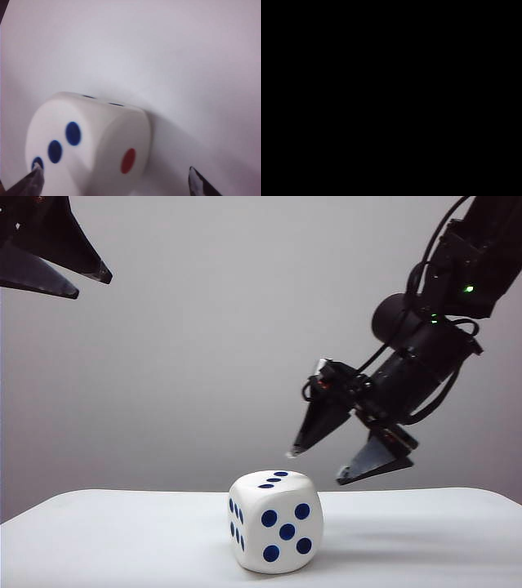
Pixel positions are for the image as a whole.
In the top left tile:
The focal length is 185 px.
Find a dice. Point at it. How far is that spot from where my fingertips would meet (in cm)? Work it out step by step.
Where the fingertips would meet: at (115, 169), depth ≈ 9.6 cm
Dice: at (90, 143), depth ≈ 11.9 cm
Forward = object depth - fingertip depth = 11.9 - 9.6 = 2.3 cm
Right of the fingertips ≈ -1.8 cm
Down from the fingertips ≈ -0.8 cm
Straight-line distance = √(forward² + right² + down²) = √(2.3² + (-1.8)² + (-0.8)²) = 3.0 cm
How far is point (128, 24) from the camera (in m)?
0.222
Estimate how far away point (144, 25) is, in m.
0.210
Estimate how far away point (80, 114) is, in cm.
12.8
